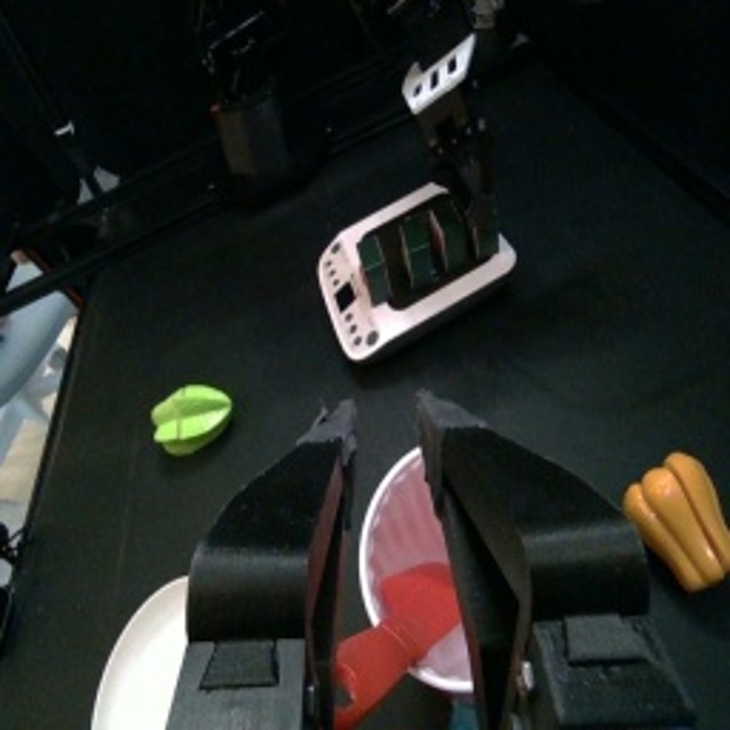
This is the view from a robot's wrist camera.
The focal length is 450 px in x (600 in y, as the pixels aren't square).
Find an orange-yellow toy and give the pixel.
<680, 517>
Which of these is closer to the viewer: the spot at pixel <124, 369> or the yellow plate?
There isn't a yellow plate in this view.
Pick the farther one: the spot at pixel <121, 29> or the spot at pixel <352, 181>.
the spot at pixel <121, 29>
